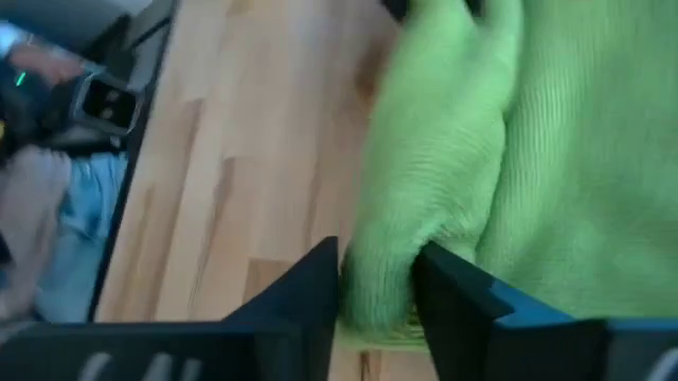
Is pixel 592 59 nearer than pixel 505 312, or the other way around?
pixel 505 312

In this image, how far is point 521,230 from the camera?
0.112 metres

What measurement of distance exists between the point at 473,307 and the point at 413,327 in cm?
3.6

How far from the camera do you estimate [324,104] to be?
19.1 centimetres

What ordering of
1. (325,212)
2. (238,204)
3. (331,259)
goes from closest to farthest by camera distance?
1. (331,259)
2. (325,212)
3. (238,204)

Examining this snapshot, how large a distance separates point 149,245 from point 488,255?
25.1cm

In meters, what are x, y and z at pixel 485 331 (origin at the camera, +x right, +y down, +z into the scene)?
(0.025, 0.025, 0.060)

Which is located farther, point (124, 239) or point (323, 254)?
point (124, 239)

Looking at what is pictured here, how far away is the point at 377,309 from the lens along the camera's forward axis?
92 millimetres

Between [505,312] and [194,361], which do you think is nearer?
[194,361]

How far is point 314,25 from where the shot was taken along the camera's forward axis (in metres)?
0.216

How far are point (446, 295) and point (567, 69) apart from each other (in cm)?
9.6

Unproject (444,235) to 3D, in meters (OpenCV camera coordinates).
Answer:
(0.030, 0.013, 0.102)

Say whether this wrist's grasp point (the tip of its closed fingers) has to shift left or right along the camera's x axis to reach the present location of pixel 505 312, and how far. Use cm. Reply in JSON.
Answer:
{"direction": "right", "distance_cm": 1.8}

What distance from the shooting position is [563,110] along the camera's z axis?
4.56 inches

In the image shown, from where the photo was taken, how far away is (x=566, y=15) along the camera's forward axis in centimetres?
12.4

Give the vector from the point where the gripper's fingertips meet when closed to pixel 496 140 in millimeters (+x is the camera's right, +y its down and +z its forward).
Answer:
(41, -36, 5)

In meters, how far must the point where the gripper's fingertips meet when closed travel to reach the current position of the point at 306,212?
0.074

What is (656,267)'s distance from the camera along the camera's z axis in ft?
0.308

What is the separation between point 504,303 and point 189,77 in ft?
1.050

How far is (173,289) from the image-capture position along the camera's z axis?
230 mm

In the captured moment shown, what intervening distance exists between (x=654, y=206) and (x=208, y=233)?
21.8 centimetres

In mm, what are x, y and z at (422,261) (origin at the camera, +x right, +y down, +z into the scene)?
(21, 19, 91)

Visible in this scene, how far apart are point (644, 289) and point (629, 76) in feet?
0.218

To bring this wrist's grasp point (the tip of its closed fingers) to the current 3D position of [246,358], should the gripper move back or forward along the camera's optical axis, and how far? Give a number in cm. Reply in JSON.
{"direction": "back", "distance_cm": 7.4}

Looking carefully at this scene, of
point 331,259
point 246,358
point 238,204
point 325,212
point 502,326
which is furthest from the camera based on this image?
point 238,204

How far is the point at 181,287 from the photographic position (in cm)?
22.5
